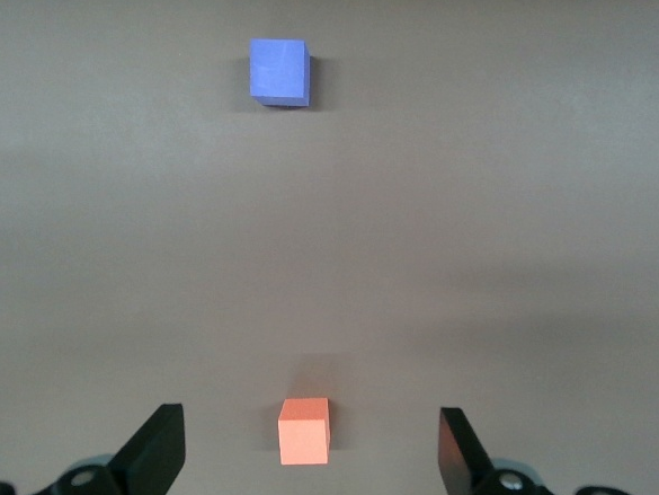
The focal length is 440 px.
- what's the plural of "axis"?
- Axes
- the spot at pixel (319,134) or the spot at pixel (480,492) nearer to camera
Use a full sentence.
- Comparing the spot at pixel (319,134) with the spot at pixel (480,492), the nearer to the camera is the spot at pixel (480,492).
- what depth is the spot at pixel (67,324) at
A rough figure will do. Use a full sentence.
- The spot at pixel (67,324) is at a depth of 603 millimetres.
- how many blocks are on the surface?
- Two
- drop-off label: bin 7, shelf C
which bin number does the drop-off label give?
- The label gives bin 7.
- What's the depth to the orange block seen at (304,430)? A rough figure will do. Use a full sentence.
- The camera depth at the orange block seen at (304,430) is 548 millimetres.
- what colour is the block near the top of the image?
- Blue
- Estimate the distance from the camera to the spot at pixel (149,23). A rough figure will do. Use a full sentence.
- The z-distance from the camera to the spot at pixel (149,23) is 540 millimetres.
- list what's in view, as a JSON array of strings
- ["blue block", "orange block", "left gripper finger", "right gripper finger", "grey surface"]
